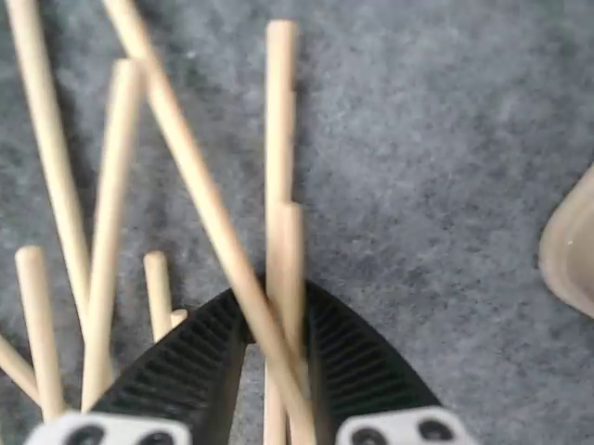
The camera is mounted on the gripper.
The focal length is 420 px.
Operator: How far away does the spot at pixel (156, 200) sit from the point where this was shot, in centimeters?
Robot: About 11.3 centimeters.
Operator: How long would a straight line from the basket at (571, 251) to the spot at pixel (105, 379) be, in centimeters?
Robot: About 13.4 centimeters.
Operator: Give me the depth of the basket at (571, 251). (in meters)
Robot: About 0.111 meters.
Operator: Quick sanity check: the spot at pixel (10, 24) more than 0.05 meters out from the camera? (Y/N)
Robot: Y.
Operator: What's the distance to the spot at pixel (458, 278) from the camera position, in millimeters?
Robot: About 120 millimeters.
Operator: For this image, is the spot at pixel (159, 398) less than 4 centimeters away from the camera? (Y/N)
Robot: N.
